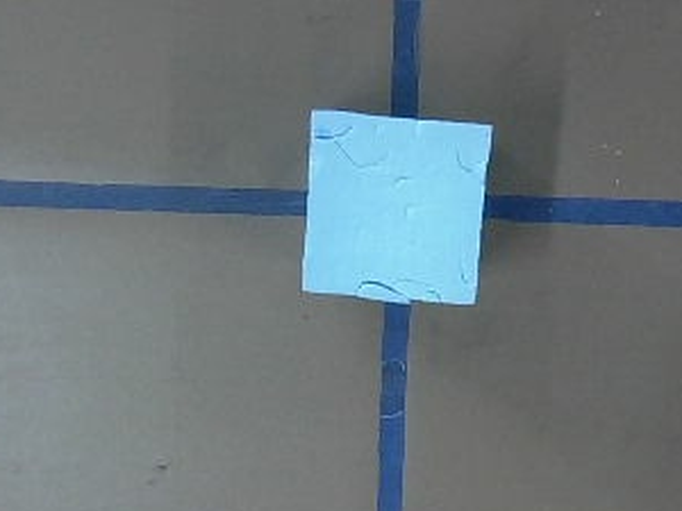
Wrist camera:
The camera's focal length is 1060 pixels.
Query: What distance separates point 57,441 from point 371,194?
A) 8.3 centimetres
B) 17.5 centimetres
C) 77.5 centimetres
D) 36.8 centimetres
Result: B
Query: Estimate the distance between the camera and point 571,191.
A) 70.0 centimetres
B) 119.1 centimetres
C) 41.1 centimetres
Result: C
Query: Could you work out the distance between point 564,500 and point 571,191?
A) 12.6 centimetres
B) 37.7 centimetres
C) 21.8 centimetres
D) 7.3 centimetres
Result: A
